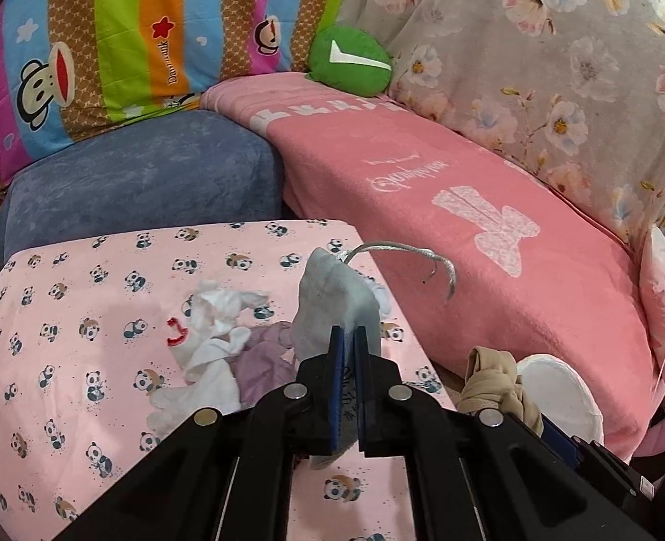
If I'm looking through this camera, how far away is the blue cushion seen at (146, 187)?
The estimated depth of the blue cushion seen at (146, 187) from the camera is 47.7cm.

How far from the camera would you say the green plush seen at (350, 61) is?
Relative to the camera, the green plush seen at (350, 61) sits at a depth of 91.6cm.

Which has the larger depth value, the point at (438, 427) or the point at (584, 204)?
Between the point at (438, 427) and the point at (584, 204), the one lying at greater depth is the point at (584, 204).

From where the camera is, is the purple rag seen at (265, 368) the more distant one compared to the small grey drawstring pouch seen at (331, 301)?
Yes.

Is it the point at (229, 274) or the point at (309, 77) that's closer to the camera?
Out of the point at (229, 274) and the point at (309, 77), closest to the camera is the point at (229, 274).

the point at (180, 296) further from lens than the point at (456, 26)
No.

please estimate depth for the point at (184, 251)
Seen from the camera, the point at (184, 251) lies at a depth of 36.9cm.

